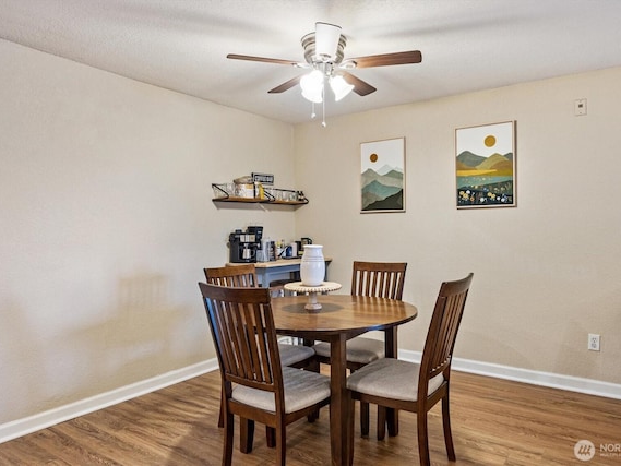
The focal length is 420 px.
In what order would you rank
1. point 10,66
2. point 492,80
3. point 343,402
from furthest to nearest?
point 492,80 → point 10,66 → point 343,402

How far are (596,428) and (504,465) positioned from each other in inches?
32.2

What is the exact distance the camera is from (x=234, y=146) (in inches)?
157

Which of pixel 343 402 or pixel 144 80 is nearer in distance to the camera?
pixel 343 402

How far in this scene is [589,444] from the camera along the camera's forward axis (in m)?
2.28

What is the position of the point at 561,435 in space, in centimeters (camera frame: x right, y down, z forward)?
(144, 117, 239)

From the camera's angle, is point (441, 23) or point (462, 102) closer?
point (441, 23)

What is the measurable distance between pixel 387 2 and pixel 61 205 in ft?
7.61

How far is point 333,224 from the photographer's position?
4.36m

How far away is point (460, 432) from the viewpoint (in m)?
2.45

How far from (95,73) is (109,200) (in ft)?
2.85

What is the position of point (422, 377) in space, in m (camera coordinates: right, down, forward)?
(0.51, 0.66, 1.92)

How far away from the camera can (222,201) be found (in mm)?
3855

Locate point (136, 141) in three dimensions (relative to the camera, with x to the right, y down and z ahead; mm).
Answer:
(-1295, -686, 3222)

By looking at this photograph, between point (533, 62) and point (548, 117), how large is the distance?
1.67ft

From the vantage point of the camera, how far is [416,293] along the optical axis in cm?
382

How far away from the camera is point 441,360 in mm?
2057

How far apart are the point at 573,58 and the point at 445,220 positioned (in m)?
1.49

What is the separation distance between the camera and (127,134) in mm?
3159

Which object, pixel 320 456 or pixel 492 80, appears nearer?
pixel 320 456

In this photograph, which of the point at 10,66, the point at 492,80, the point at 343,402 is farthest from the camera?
the point at 492,80

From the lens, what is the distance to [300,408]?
1920 millimetres

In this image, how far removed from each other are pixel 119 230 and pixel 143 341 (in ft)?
2.81
